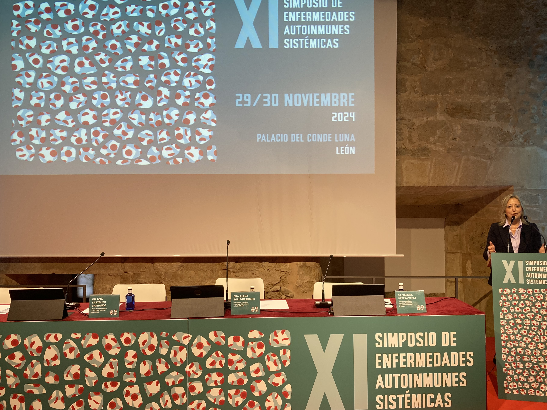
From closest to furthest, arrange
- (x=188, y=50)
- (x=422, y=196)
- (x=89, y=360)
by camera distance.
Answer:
(x=89, y=360) → (x=188, y=50) → (x=422, y=196)

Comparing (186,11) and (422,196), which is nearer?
(186,11)

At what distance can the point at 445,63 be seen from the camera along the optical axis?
402 centimetres

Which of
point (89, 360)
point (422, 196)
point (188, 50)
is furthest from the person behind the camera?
point (422, 196)

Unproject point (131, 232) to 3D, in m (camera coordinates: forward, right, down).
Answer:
(3.91, -1.38, 0.27)

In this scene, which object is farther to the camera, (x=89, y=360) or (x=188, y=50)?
(x=188, y=50)

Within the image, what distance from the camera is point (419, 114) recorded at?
4056mm

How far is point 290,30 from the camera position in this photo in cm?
383

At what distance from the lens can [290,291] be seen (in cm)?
409

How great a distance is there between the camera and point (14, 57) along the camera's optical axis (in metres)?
3.87

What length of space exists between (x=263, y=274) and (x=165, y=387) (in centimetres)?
199

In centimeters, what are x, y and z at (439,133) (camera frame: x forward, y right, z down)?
(406, 170, -74)

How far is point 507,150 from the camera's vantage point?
4.02 metres

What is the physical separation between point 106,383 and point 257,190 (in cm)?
217

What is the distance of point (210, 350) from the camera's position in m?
2.19

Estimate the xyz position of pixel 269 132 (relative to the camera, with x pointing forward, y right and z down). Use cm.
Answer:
(386, -4, -70)

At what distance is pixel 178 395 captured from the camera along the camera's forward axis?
2164 mm

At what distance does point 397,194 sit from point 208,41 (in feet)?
8.49

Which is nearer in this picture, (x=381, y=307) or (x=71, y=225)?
(x=381, y=307)

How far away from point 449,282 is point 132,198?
4135 millimetres

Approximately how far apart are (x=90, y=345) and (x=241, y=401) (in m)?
0.86

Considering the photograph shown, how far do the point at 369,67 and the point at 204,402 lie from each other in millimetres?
3219

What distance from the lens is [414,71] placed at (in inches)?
159
